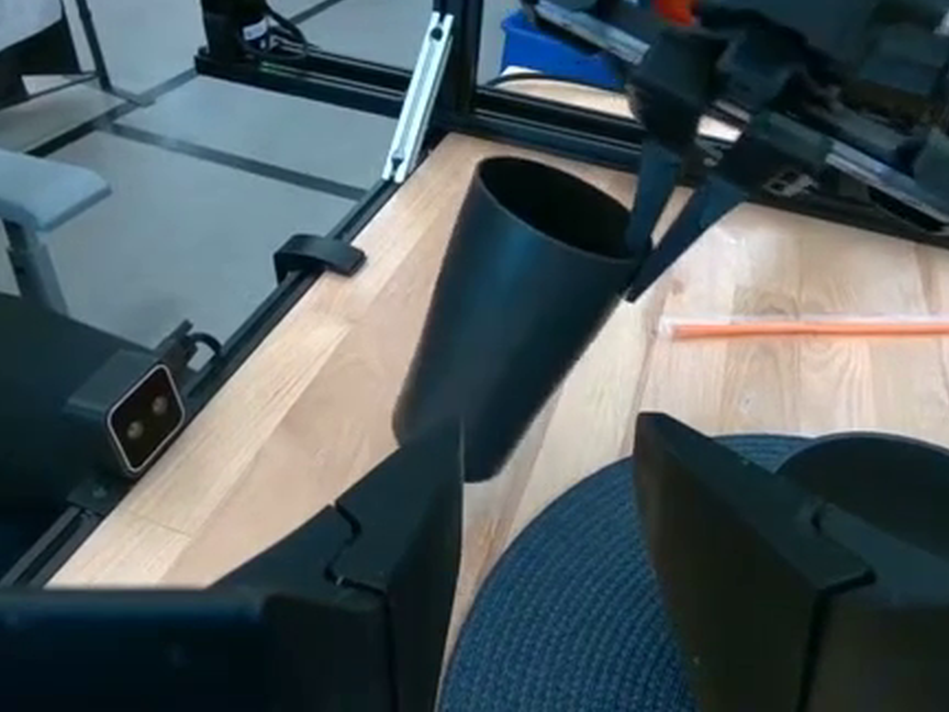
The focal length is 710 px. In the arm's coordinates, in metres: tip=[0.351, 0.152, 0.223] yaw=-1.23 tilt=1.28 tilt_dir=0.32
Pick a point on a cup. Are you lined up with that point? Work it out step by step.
Cup: at (508, 317)
Going straight down, the gripper lands: below the picture
Offset right in the picture ≈ 0.005 m
Offset up in the picture ≈ 0.138 m
Picture right, in the arm's axes = (cos(yaw), sin(yaw)) = (cos(-1.23), sin(-1.23)) = (0.334, -0.942)
Picture up, in the arm's axes = (-sin(yaw), cos(yaw)) = (0.942, 0.334)
Move = offset right * picture right + offset up * picture up = 0.005 * (0.334, -0.942) + 0.138 * (0.942, 0.334) = (0.132, 0.041) m
Target = tip + move = (0.351, 0.152) + (0.132, 0.041) = (0.483, 0.193) m
Length of the move = sqrt(0.132^2 + 0.041^2) = 0.138 m
Lined up (within 0.02 m)? 0.138 >= 0.02, so no
